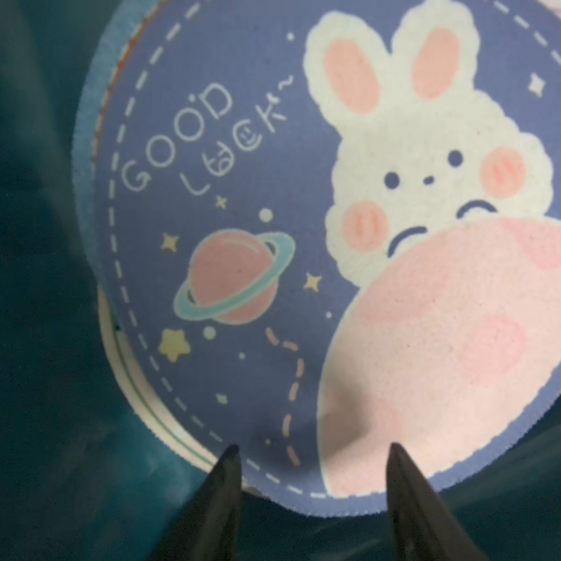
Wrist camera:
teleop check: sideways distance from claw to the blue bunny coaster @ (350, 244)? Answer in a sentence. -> The TCP must translate sideways to align with the blue bunny coaster @ (350, 244), by 1.2 cm right.
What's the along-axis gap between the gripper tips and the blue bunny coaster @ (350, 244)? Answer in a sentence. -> The gripper's remaining advance to be level with the blue bunny coaster @ (350, 244) is 3.4 cm.
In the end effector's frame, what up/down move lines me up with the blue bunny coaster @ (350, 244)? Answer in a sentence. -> The gripper's vertical error to the blue bunny coaster @ (350, 244), expressed in its own frame, is 5.1 cm up.
